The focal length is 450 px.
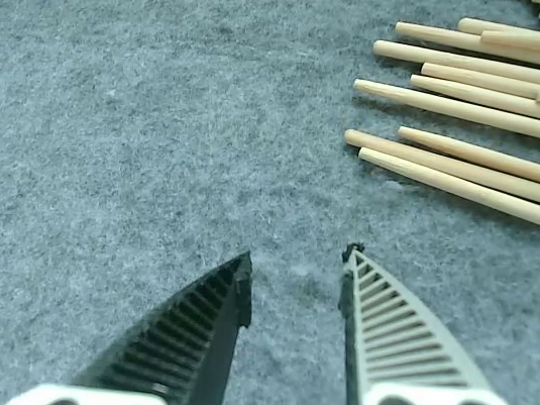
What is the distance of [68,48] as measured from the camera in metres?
0.229

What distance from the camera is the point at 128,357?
0.091 m

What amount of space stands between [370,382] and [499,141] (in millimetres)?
112

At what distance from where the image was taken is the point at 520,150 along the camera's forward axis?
0.158 meters

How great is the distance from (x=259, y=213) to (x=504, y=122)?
0.300 ft

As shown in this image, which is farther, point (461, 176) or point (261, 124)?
point (261, 124)

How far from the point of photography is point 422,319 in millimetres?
101

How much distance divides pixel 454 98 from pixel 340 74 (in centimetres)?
4.5

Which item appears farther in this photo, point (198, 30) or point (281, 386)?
point (198, 30)

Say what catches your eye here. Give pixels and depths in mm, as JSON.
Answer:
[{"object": "loose chopsticks", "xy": [487, 103], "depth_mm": 162}]

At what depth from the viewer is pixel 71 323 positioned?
0.180m

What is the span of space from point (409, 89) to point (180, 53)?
0.105 m

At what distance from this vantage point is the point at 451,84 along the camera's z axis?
0.545 feet

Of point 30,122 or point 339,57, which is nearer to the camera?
point 339,57

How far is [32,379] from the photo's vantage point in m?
0.176

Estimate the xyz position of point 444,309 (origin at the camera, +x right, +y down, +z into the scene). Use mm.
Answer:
(56, 34, 148)

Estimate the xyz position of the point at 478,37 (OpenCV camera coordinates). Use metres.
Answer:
(0.077, -0.061, 0.169)

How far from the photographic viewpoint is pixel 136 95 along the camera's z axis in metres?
0.208
